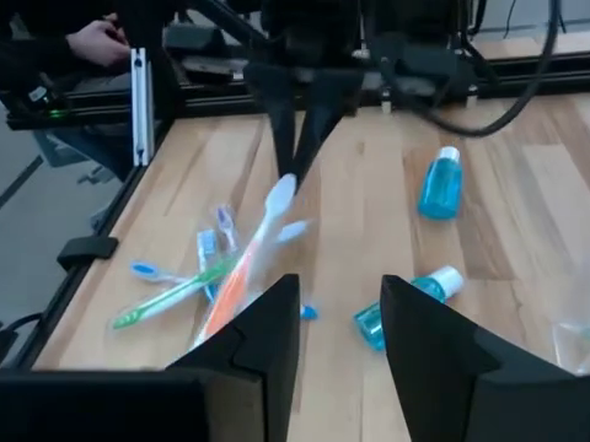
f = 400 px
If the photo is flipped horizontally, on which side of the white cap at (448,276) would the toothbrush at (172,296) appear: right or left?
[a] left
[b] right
[b] right

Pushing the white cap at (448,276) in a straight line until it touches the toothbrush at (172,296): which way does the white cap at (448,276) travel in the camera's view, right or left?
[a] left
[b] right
[a] left

